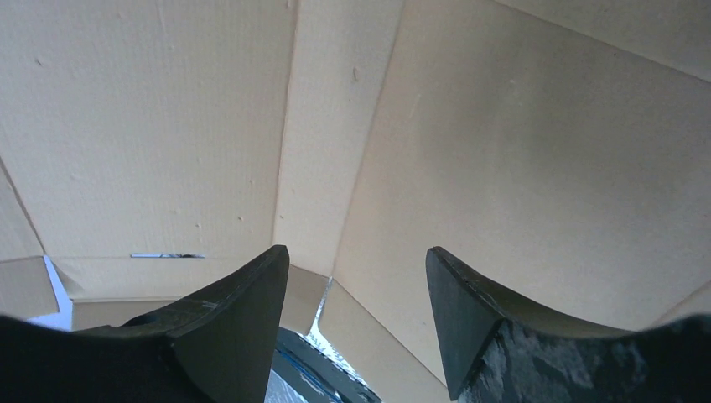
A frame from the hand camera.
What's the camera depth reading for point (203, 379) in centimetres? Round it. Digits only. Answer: 7
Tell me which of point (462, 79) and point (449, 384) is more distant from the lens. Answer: point (462, 79)
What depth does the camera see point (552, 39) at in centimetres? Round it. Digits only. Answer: 15
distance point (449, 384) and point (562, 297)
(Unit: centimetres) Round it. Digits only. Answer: 11
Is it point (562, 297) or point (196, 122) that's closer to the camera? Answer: point (562, 297)
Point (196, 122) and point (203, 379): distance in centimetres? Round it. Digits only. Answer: 20
